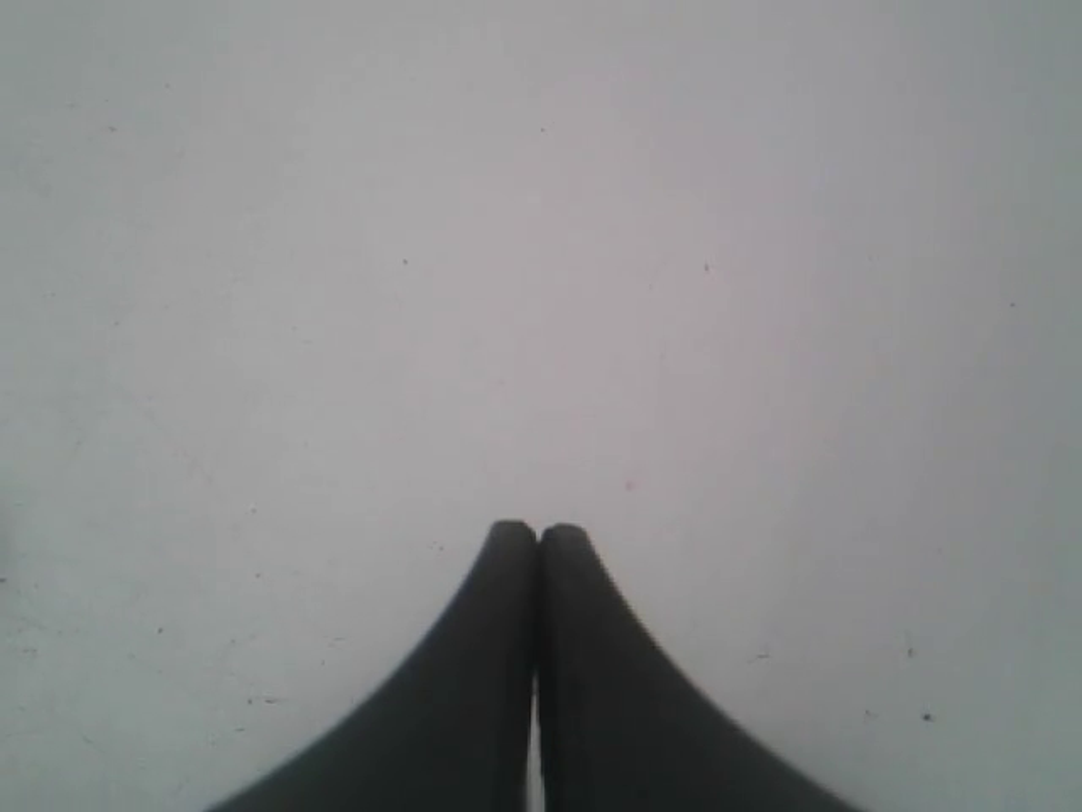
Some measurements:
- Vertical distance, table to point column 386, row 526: 0.0 centimeters.
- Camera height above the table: 26.5 centimeters.
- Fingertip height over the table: 14.1 centimeters.
